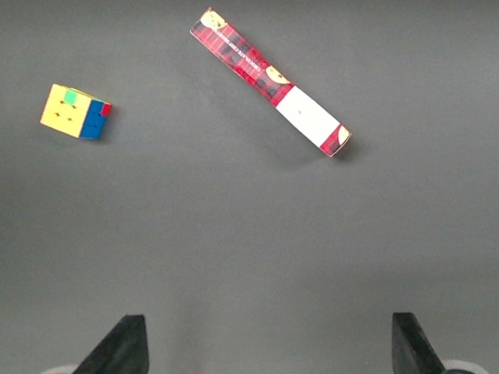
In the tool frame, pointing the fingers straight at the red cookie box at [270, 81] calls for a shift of 1.8 centimeters to the left and 11.2 centimeters up.
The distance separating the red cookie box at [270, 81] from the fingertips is 39.4 centimeters.
